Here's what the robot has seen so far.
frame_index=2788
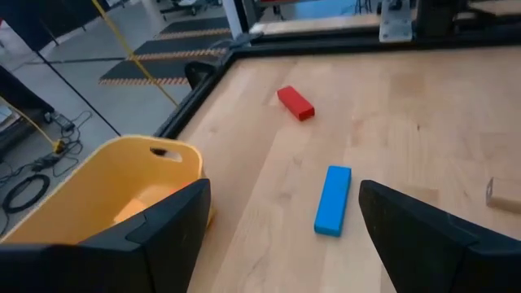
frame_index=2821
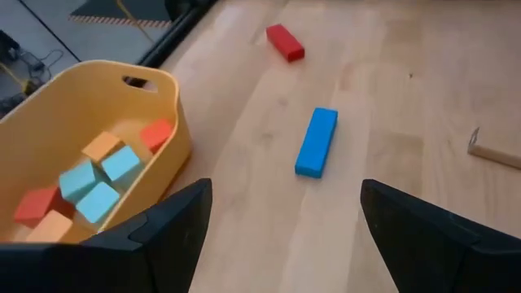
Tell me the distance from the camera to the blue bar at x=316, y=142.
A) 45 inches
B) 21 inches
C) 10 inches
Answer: C) 10 inches
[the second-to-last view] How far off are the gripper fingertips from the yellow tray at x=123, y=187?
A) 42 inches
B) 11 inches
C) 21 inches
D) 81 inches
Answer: B) 11 inches
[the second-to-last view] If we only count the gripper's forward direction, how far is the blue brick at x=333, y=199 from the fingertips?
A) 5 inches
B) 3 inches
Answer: A) 5 inches
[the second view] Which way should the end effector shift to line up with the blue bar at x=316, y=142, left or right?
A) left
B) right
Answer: B) right
